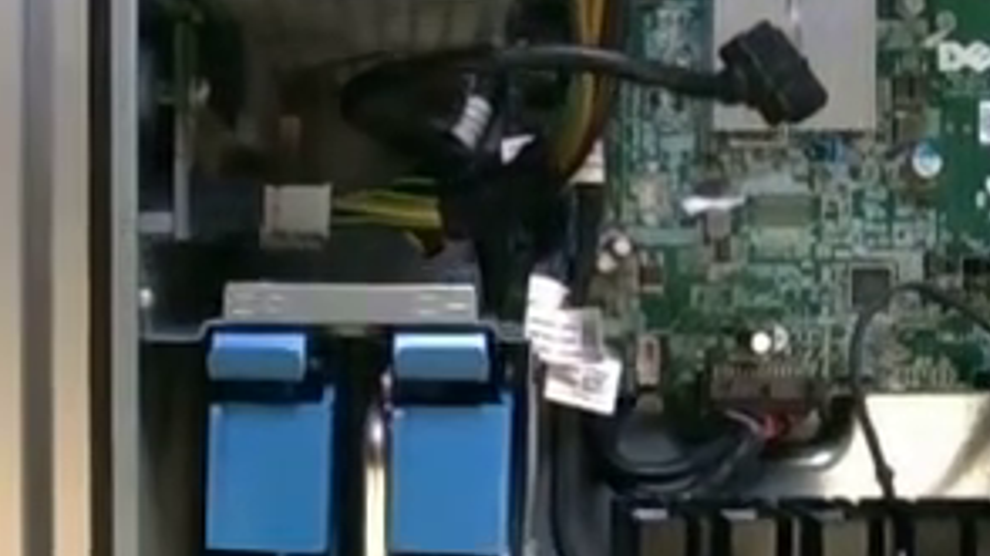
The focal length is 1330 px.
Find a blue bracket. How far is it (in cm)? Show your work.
Position in the image: (452, 422)
Edge pixels: (452, 331), (452, 554)
Size in pixels = 554 - 331 = 223 px
Actual size ≈ 4.0 cm
Depth = focal length × actual size / size in pixels = 1330 × 4.0 / 223 = 23.9 cm
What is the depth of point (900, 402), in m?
0.382
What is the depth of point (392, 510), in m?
0.236
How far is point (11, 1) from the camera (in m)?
0.393
